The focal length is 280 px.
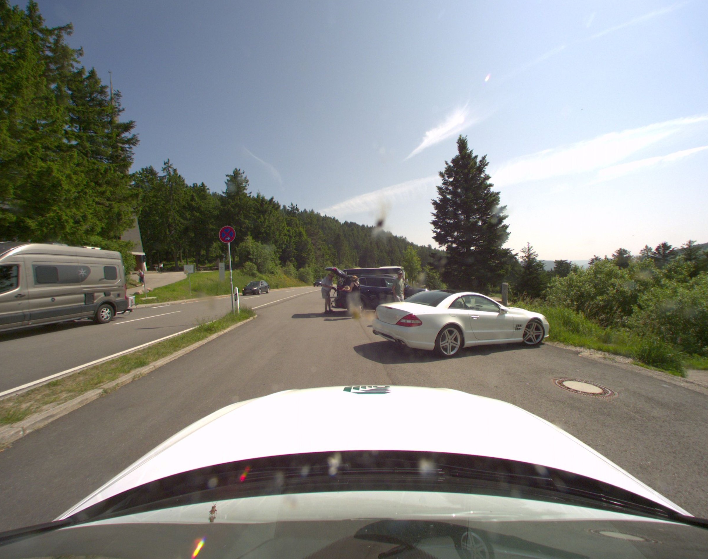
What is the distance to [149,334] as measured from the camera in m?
7.88

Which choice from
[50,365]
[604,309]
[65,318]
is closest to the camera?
[50,365]

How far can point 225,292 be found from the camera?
108 ft

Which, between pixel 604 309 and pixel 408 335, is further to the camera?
pixel 604 309

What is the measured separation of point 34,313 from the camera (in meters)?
8.15

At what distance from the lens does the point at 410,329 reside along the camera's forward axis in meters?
5.43

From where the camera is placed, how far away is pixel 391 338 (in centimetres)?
584

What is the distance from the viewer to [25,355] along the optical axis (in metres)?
5.99

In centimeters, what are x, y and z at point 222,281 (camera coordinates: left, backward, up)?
(1726, -3809, -21)

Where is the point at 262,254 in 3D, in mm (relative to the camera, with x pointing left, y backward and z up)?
(15930, -50604, 4352)

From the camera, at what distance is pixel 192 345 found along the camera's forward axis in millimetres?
6364

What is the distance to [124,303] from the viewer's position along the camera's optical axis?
11.5 meters

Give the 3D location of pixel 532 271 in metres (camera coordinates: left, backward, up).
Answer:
(-17.59, -27.30, 0.81)

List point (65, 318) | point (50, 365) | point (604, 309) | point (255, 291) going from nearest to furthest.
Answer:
1. point (50, 365)
2. point (65, 318)
3. point (604, 309)
4. point (255, 291)

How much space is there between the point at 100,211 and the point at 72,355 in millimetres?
23748

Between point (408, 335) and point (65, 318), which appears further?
point (65, 318)

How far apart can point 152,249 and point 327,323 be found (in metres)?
63.5

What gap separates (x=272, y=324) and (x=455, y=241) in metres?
15.4

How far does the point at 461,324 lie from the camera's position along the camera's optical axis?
569 centimetres

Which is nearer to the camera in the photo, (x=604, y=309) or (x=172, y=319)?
(x=172, y=319)

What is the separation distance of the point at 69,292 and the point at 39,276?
3.13ft

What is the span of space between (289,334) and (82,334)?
6.09 m

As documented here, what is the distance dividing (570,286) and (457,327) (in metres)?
22.6
